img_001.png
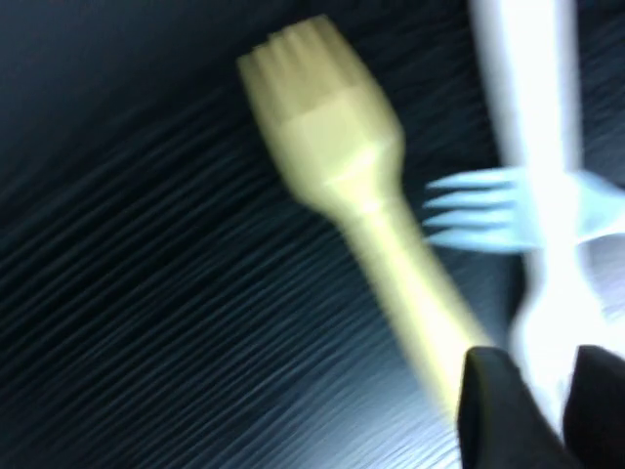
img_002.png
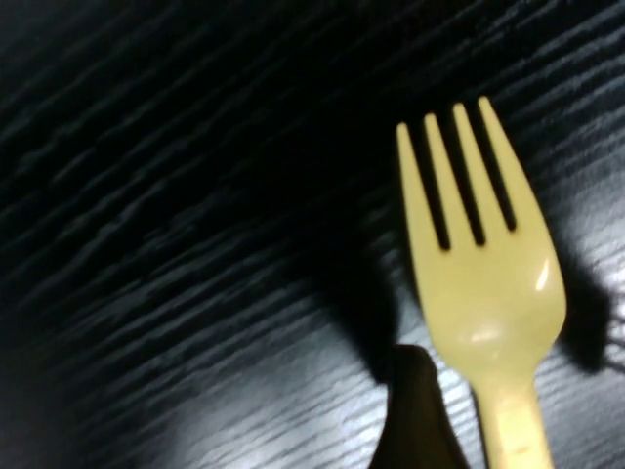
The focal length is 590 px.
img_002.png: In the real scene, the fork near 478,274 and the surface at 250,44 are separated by 6.1 cm, point to point.
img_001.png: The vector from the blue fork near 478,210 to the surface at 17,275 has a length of 15.6 cm.
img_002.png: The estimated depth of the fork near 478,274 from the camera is 11.2 cm.
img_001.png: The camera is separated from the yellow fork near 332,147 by 18.1 cm.
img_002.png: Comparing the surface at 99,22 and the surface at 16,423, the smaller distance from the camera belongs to the surface at 99,22.
